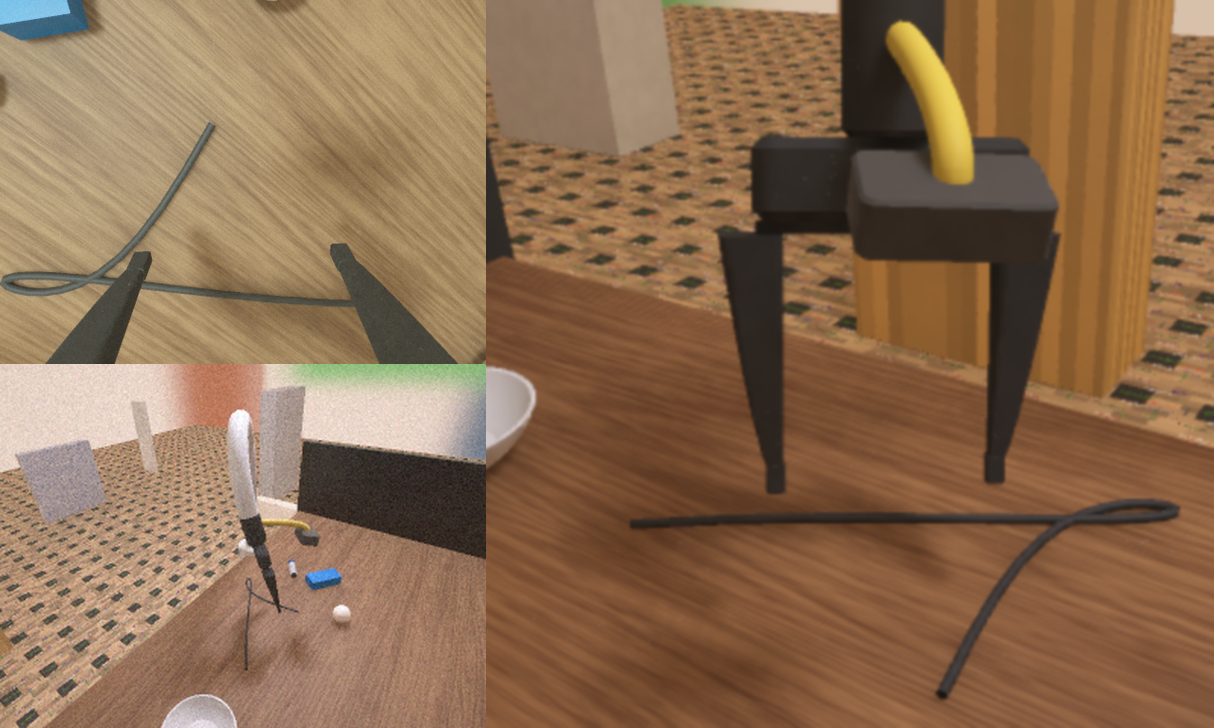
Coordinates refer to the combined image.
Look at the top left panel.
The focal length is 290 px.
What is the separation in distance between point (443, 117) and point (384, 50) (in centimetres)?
7.4

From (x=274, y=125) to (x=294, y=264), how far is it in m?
0.113

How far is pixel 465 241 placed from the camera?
0.841 ft

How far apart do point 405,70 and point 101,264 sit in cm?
27.3

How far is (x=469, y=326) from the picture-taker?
27.4 centimetres

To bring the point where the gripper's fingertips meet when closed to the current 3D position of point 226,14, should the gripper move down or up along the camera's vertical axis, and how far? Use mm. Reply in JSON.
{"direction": "up", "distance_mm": 152}

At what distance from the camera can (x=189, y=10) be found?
7.75 inches

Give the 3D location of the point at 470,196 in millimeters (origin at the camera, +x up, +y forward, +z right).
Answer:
(-12, 249, 193)

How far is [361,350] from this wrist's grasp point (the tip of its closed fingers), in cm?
19.0

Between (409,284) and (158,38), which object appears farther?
(409,284)

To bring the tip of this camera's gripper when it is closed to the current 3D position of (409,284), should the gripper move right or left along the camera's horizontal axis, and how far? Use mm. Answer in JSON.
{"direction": "right", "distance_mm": 147}

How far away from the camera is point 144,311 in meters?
0.232

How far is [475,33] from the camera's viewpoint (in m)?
0.224

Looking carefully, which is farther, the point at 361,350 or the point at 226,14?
the point at 361,350

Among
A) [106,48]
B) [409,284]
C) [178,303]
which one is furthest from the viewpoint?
[409,284]

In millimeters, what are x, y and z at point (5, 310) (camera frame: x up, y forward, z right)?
(-96, 219, -177)

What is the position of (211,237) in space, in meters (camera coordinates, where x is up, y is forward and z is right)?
(-0.043, 0.228, -0.025)

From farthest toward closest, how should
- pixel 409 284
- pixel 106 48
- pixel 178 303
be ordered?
pixel 409 284 → pixel 178 303 → pixel 106 48

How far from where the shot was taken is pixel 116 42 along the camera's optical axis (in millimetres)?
195

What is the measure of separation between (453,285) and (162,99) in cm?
29.5

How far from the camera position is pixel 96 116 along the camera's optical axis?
202 mm

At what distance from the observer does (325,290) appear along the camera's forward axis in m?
0.249

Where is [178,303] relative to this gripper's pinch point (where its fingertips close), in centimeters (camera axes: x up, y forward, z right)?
(-6.0, 7.7, -5.1)

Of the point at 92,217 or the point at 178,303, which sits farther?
the point at 178,303

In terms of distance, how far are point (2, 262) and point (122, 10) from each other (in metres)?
0.196

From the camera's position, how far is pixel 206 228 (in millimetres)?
226
